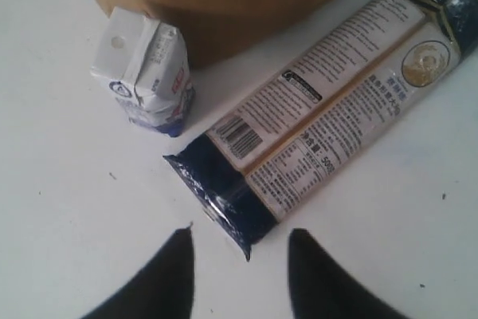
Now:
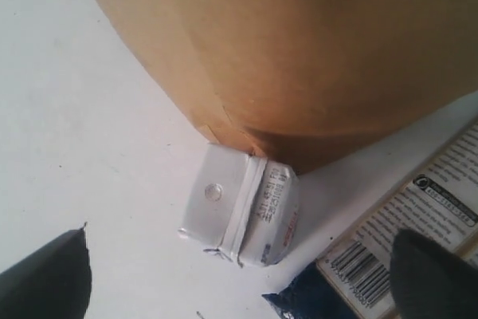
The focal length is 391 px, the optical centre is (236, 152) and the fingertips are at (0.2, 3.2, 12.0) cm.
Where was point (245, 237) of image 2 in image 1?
[141, 73]
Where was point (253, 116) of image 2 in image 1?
out of view
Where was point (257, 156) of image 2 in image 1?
[152, 18]
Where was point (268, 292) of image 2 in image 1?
[168, 154]
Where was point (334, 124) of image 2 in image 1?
out of view
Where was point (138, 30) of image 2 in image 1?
out of view
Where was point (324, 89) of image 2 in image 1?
out of view
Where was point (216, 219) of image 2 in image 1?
[119, 61]
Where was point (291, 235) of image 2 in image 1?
[184, 101]
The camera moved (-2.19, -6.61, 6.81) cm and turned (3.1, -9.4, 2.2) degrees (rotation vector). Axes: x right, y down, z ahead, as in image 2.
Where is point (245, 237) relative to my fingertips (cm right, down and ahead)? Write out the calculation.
In image 1: (141, 73)
Lens distortion: small
Corrected for the turn = (141, 73) rotated by (-3.1, 9.4, -2.2) degrees = (205, 99)
Parallax in y = 99 − 237 = -138 px
Pixels from centre = 99 − 152 = -53 px
Depth = (focal length × move down − pixels from centre × move ahead) ÷ parallax = (391 × (-6.61) − (-53) × 6.81) ÷ (-138) = (-2584.51 − (-360.93)) ÷ (-138) = -2223.58 ÷ (-138) = 16.1 cm
Right of the camera = (x − centre x) × depth ÷ focal length = (245 − 236) × 16.1 ÷ 391 = 0.4 cm
Down from the camera = (y − centre y) × depth ÷ focal length = (237 − 152) × 16.1 ÷ 391 = 3.5 cm
Offset = (right, down, depth) − fingertips = (0.4, 3.5, 16.1) − (0.2, 3.2, 12.0) = (0.2, 0.3, 4.1) cm
Between the fingers? no
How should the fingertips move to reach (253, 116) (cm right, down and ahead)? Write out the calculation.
In image 1: out of view, so can't triangulate
Depth ≈ 16.1 cm
Right of the camera = (x − centre x) × depth ÷ focal length = (253 − 236) × 16.1 ÷ 391 = 0.7 cm
Down from the camera = (y − centre y) × depth ÷ focal length = (116 − 152) × 16.1 ÷ 391 = -1.5 cm
Offset = (right, down, depth) − fingertips = (0.7, -1.5, 16.1) − (0.2, 3.2, 12.0) = (0.5, -4.7, 4.1) cm
Between the fingers? no
